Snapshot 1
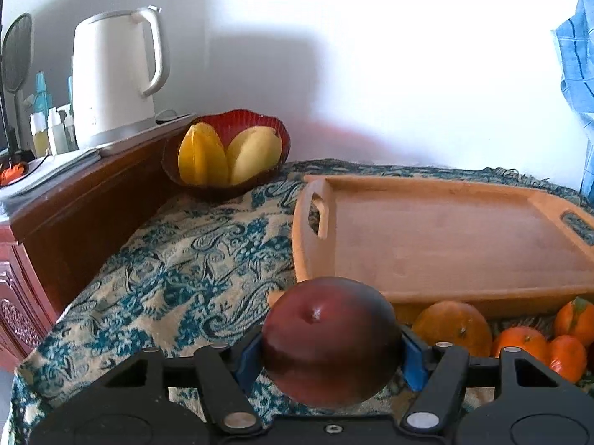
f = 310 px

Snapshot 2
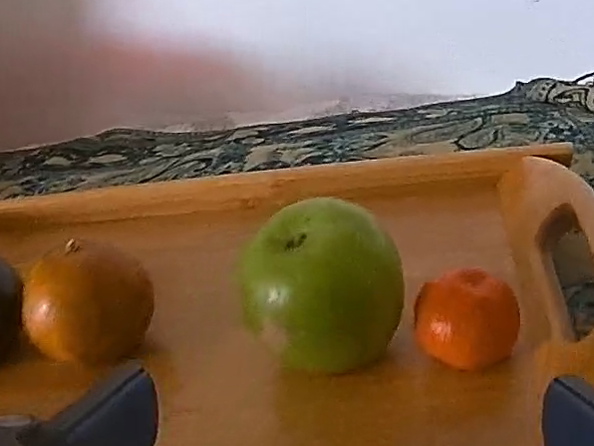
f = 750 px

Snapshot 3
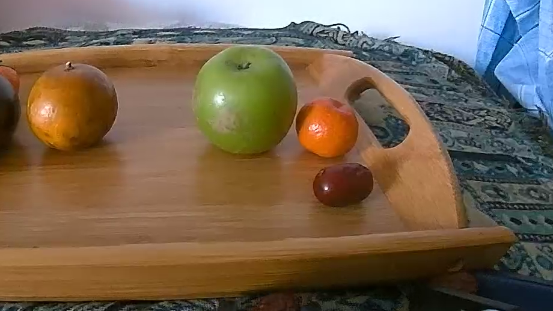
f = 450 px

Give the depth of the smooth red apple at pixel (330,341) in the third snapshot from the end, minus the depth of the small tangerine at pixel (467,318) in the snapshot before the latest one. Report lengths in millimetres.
-130 millimetres

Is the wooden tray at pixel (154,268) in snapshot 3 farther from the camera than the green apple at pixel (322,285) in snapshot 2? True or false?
false

